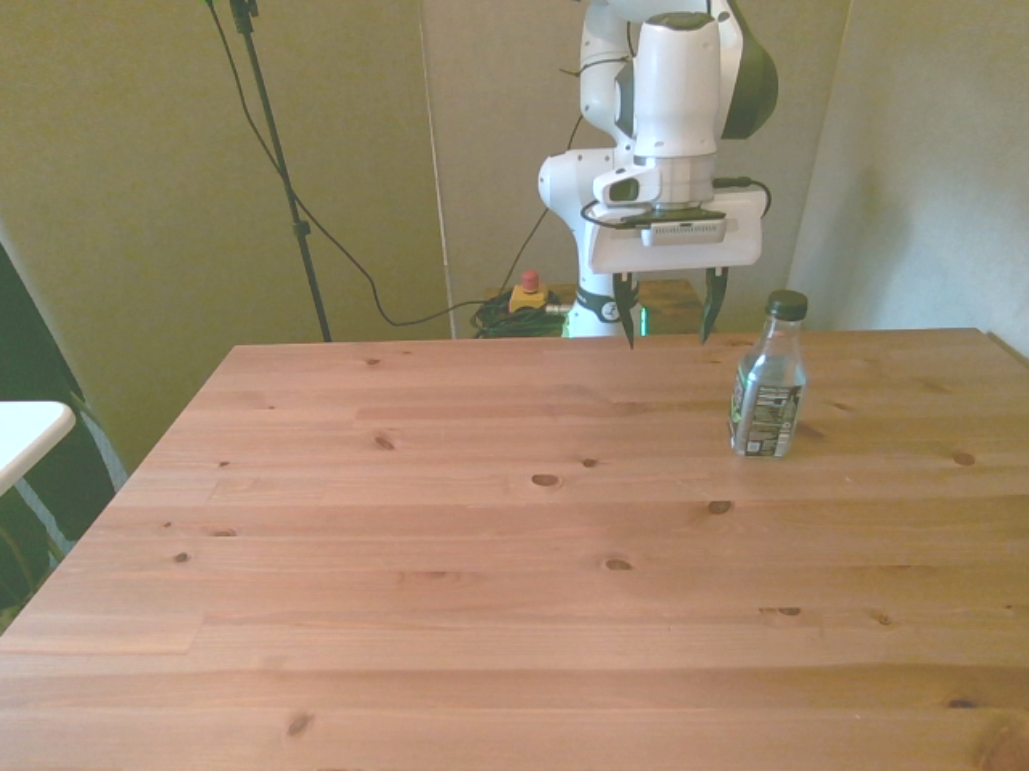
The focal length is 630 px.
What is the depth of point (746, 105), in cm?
69.2
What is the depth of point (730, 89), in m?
0.686
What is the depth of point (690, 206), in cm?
67.6
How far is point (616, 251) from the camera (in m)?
0.709
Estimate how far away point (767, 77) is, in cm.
68.5
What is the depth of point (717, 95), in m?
0.627
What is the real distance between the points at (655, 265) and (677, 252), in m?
0.028
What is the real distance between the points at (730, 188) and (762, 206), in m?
0.042
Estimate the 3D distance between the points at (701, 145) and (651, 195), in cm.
6.7
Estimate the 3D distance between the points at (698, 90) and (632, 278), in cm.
20.4
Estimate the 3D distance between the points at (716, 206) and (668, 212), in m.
0.055
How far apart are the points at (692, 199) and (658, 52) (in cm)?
14.5
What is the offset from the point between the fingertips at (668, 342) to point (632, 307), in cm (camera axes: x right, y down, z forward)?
-4.9, -4.0, -3.0
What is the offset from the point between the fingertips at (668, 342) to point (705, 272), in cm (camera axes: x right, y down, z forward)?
3.4, -8.0, -3.9
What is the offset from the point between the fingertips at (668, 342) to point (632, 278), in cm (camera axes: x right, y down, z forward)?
-5.2, -7.1, -4.5
